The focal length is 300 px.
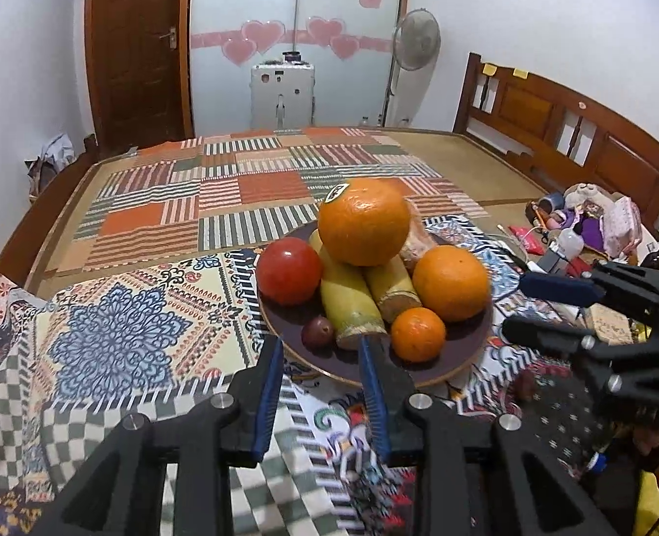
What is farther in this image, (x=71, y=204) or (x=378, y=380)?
(x=71, y=204)

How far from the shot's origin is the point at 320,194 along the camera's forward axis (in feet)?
2.549

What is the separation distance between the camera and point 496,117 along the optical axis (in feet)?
4.105

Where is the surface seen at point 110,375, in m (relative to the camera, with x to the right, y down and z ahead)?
(-0.167, 0.082, 0.176)

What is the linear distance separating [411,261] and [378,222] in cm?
7.9

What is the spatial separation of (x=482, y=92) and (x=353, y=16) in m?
1.053

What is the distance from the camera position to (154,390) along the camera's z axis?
175mm

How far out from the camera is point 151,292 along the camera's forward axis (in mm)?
245

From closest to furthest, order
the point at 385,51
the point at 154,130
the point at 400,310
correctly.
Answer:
the point at 400,310, the point at 385,51, the point at 154,130

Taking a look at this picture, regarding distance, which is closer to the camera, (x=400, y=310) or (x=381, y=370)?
(x=381, y=370)

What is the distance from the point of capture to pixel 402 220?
0.648ft

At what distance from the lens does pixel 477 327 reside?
212 millimetres

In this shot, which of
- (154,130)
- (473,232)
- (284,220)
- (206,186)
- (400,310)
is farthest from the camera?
(154,130)

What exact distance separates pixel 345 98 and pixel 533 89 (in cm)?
134.6

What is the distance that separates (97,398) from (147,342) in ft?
0.211

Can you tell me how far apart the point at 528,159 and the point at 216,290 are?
1489mm

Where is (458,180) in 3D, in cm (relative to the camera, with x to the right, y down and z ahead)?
(45.4, -30.8, 96.7)

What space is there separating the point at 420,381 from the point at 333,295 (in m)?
0.082

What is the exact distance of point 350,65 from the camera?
1.796 meters

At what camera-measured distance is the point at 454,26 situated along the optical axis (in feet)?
4.174

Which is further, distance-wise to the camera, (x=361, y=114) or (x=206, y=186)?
(x=361, y=114)

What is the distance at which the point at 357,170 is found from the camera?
3.000 ft

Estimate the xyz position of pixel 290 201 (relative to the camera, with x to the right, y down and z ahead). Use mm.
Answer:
(-98, -167, 740)
